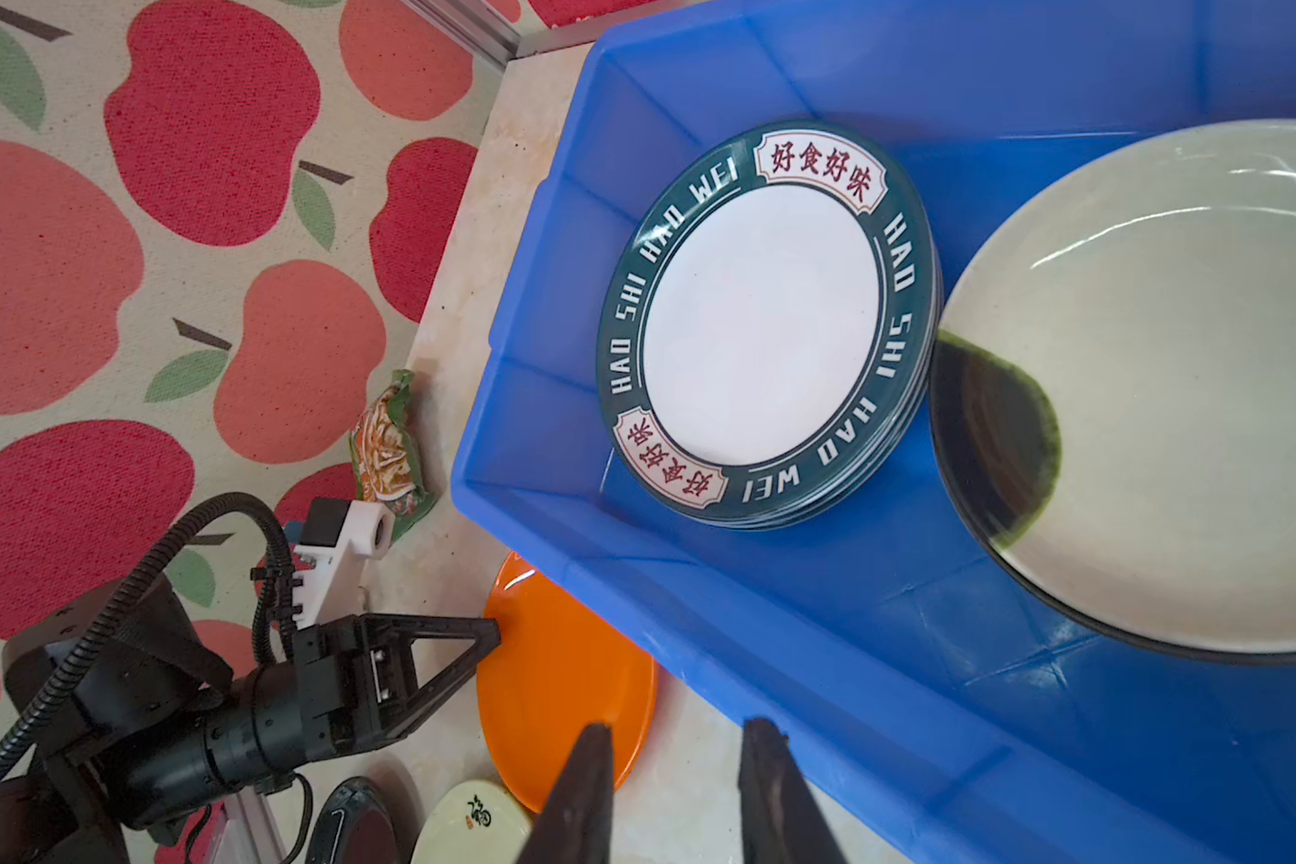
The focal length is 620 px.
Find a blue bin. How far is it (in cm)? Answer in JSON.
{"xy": [1175, 814], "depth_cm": 18.6}
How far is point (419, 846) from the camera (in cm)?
39.5
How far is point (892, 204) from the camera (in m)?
0.256
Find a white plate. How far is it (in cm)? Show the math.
Location: (1279, 486)
Endpoints: (1239, 122), (1239, 653)
Size in the image = 653 - 122 = 531 px
Actual size ≈ 14.6 cm
Depth = focal length × actual size / size in the image = 620 × 14.6 / 531 = 17.0 cm
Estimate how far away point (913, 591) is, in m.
0.249
